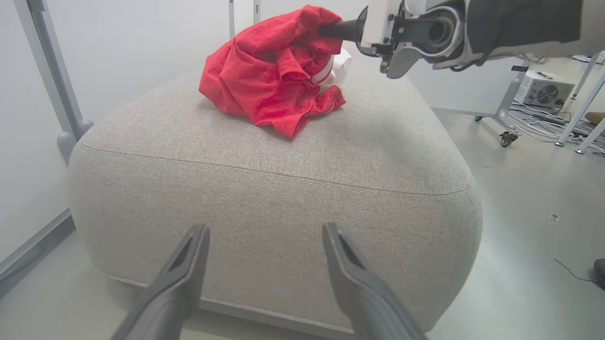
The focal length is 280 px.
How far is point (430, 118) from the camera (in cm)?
42.3
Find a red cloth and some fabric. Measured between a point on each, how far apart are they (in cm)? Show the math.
Red cloth: at (256, 84), depth ≈ 33.0 cm
Fabric: at (369, 173), depth ≈ 31.1 cm
Difference across the image ≈ 16.5 cm
Depth difference = 33.0 − 31.1 = 1.9 cm
Straight-line distance = √(difference across the image² + depth difference²) = √(16.5² + 1.9²) = 16.6 cm
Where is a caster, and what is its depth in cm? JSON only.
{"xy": [508, 136], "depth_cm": 120.6}
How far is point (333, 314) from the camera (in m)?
0.392
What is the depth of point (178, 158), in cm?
33.9
